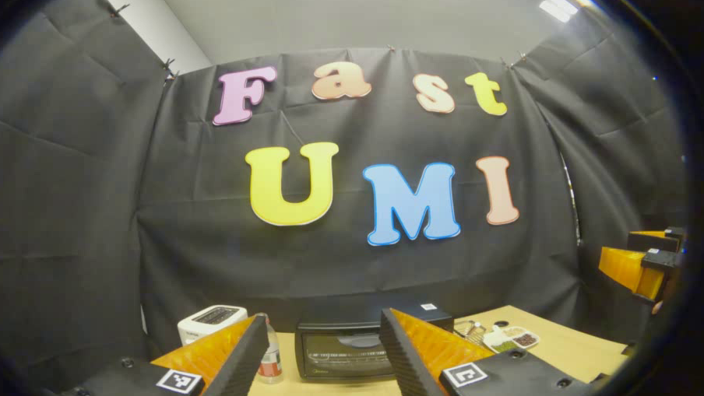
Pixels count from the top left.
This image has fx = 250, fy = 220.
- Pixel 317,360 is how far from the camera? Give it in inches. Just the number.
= 18.3
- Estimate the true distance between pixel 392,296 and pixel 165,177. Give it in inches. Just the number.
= 40.6
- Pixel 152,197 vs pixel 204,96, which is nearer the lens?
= pixel 152,197
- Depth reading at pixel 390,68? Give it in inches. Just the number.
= 42.8
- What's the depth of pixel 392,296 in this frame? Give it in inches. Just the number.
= 27.3
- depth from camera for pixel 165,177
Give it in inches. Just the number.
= 33.3
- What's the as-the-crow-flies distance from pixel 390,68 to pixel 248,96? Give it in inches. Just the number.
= 28.2
